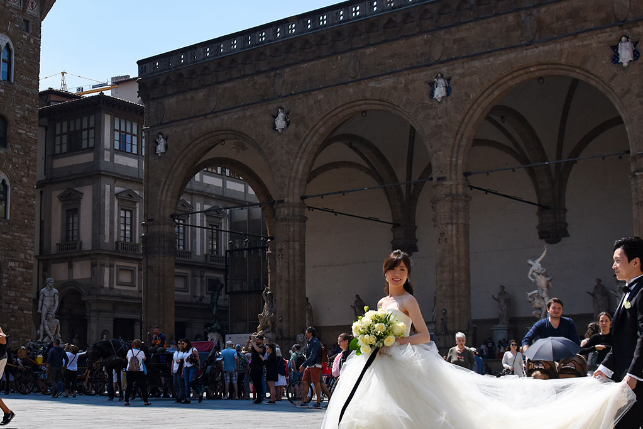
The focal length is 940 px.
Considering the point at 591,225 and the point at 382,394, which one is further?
the point at 591,225

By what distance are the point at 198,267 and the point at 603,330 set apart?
3753cm

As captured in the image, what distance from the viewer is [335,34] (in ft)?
97.2

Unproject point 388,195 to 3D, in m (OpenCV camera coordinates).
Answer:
(2.53, -0.72, 35.30)

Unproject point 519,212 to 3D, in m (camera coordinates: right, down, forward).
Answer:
(6.89, -0.06, 32.38)

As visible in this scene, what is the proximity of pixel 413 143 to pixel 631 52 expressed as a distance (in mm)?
11216

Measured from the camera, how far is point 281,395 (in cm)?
2334

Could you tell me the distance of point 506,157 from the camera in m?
32.5

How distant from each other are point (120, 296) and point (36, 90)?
33.1 ft

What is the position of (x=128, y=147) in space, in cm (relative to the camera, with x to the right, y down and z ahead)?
(-925, -321, 4593)

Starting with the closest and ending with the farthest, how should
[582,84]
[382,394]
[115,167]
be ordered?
[382,394] → [582,84] → [115,167]

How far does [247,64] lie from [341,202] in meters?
7.39

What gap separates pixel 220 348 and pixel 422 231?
9089mm

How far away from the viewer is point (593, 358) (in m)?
10.5

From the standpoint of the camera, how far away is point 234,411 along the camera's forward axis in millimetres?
16625

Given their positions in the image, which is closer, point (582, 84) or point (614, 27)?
point (614, 27)

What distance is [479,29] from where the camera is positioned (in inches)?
1047

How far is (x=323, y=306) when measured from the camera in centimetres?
3727

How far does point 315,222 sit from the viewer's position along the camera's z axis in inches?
1492

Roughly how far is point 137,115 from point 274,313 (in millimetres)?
19200

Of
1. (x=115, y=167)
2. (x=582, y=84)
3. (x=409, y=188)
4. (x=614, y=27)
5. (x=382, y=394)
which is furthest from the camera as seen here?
(x=115, y=167)

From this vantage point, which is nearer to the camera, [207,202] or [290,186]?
[290,186]

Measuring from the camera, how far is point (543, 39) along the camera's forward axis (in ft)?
83.2
